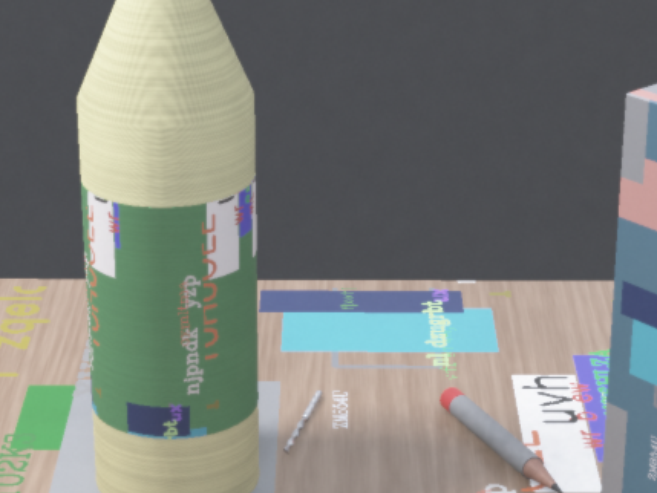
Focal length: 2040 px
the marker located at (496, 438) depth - 96.0 cm
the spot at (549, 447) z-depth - 97.2 cm
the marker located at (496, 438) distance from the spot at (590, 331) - 15.1 cm
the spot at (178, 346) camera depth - 87.7 cm
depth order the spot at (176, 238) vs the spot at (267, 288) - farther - The spot at (267, 288)
